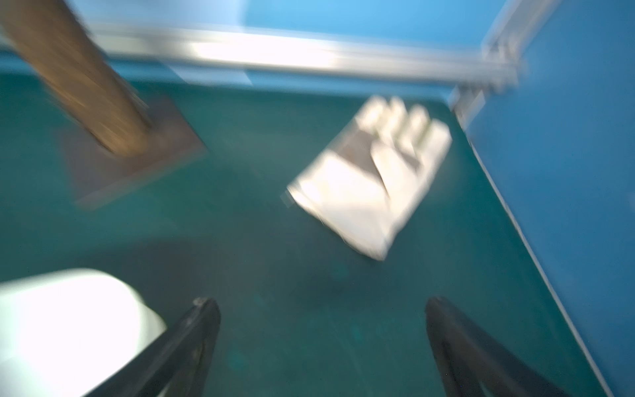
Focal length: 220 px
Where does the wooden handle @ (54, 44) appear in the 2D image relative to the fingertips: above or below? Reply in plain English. In the 2D image, the wooden handle @ (54, 44) is above the fingertips.
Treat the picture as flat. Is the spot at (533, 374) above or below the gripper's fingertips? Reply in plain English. The spot at (533, 374) appears below the gripper's fingertips in the picture.
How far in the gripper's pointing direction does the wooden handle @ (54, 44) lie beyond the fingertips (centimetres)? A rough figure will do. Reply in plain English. Looking down the gripper's axis, the fingertips are behind the wooden handle @ (54, 44) by 16 cm.
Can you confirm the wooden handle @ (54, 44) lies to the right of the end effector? No
